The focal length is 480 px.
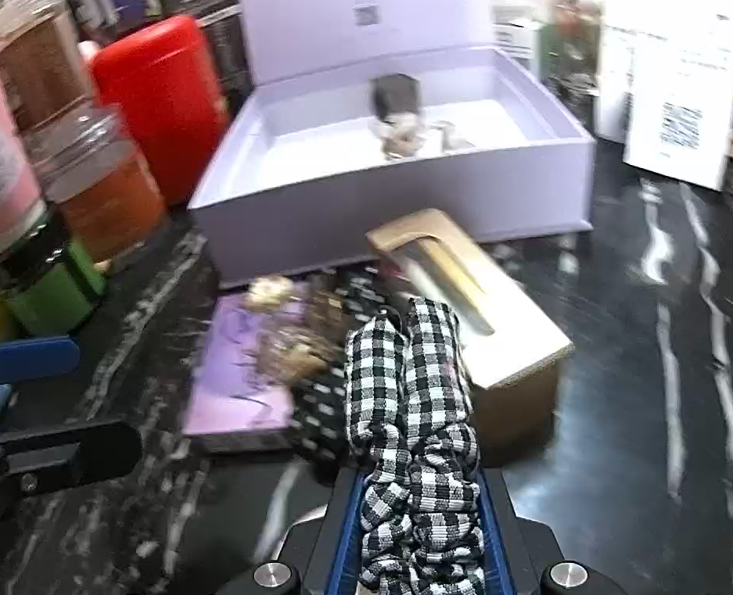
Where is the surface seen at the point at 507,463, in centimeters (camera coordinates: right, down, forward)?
(5.3, 6.3, 16.9)

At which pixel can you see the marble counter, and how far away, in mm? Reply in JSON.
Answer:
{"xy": [704, 368], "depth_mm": 177}

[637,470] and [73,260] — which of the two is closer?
[637,470]

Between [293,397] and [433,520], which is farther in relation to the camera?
[293,397]

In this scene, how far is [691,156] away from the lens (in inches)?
10.66

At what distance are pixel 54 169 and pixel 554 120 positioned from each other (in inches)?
13.05

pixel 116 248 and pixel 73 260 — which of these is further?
pixel 116 248

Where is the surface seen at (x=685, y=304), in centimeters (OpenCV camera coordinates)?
(16.0, -0.1, 20.5)

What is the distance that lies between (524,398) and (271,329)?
102 mm

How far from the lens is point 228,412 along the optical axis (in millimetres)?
197

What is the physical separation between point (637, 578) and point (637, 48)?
338mm

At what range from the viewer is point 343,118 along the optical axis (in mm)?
433

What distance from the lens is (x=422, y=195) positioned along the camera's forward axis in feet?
0.816

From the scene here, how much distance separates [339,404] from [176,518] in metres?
0.090

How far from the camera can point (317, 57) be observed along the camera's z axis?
1.309 ft

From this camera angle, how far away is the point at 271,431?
187 millimetres

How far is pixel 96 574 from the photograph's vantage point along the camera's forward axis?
0.165 m

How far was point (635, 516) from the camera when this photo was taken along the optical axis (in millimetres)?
140
